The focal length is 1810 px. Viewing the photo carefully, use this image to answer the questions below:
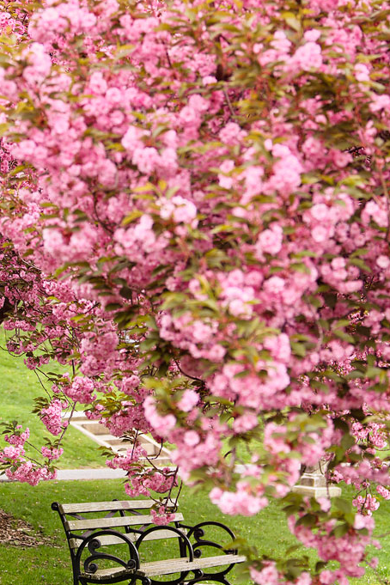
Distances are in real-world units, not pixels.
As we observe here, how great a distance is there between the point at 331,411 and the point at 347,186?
3.55 metres

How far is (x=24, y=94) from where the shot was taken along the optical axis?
856 cm

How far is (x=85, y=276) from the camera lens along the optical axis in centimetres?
908

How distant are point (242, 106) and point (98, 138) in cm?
71

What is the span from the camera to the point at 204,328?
7.17m

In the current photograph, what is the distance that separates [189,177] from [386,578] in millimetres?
16679

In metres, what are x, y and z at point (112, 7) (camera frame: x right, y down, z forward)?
(-0.42, -1.45, 9.22)

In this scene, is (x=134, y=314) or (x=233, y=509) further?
(x=134, y=314)

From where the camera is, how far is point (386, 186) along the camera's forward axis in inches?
345

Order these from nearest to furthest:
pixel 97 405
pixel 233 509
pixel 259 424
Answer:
pixel 233 509, pixel 259 424, pixel 97 405

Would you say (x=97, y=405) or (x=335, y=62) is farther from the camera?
(x=97, y=405)

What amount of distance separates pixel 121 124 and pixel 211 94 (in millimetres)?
525

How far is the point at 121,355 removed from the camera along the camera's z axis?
1199cm

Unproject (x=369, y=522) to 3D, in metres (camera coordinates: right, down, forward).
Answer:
(0.81, 1.07, 8.42)

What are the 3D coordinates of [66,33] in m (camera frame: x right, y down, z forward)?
(-0.65, -1.31, 9.16)

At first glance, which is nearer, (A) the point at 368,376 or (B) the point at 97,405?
(A) the point at 368,376

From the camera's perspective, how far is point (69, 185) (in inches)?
340

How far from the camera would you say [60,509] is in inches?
640

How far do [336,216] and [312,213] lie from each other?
17 centimetres

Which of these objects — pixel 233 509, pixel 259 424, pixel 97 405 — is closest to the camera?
pixel 233 509

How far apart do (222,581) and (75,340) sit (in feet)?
9.22

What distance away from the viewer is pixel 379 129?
8666mm

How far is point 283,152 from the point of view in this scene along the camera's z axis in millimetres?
7540
